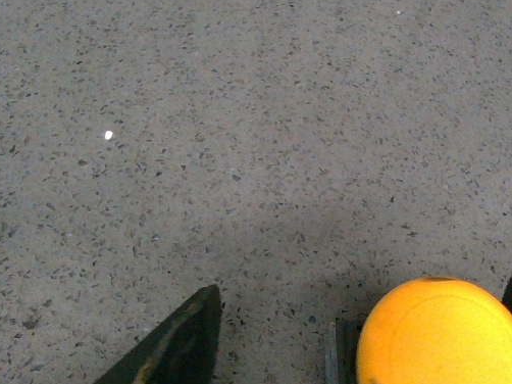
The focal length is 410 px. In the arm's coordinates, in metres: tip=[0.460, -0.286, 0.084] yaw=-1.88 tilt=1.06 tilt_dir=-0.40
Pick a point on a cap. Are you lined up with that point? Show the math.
Cap: at (446, 363)
Spot straight below the gripper: (315, 341)
Gap right in the image ≈ 0.013 m
Gap up in the image ≈ -0.019 m
Image right, in the arm's axes = (cos(yaw), sin(yaw)) = (cos(-1.88), sin(-1.88)) = (-0.304, -0.953)
Image up, in the arm's axes = (-sin(yaw), cos(yaw)) = (0.953, -0.304)
Move = gap right × image right + gap up × image up = 0.013 × (-0.304, -0.953) + (-0.019) × (0.953, -0.304) = (-0.022, -0.007) m
New position = tip + move = (0.460, -0.286) + (-0.022, -0.007) = (0.438, -0.293) m
Length of the move = √((-0.022)² + (-0.007)²) = 0.023 m
Lined up (within 0.02 m)? 0.023 ≥ 0.02, so no
